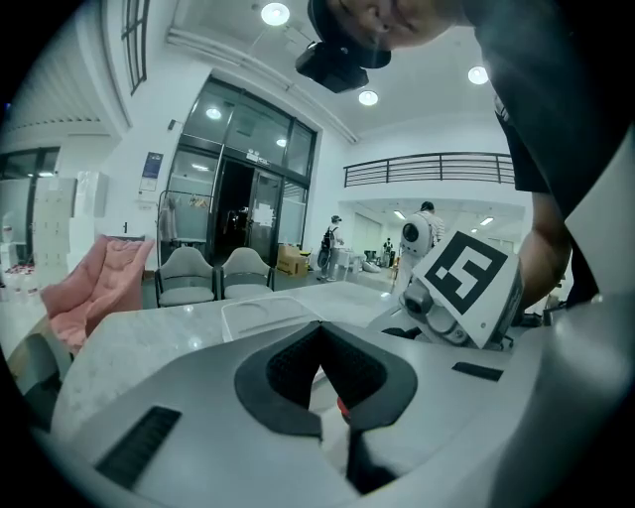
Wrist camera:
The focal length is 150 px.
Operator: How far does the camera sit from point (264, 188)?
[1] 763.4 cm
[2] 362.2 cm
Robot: 2
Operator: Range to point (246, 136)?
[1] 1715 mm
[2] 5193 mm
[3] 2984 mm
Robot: 3
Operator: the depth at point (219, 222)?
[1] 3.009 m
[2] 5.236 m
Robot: 1
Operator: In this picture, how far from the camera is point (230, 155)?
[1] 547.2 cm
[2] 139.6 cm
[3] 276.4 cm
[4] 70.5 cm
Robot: 3
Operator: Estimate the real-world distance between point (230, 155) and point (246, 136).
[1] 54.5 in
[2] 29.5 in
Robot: 2
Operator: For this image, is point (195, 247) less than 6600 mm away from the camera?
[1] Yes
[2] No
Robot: 1
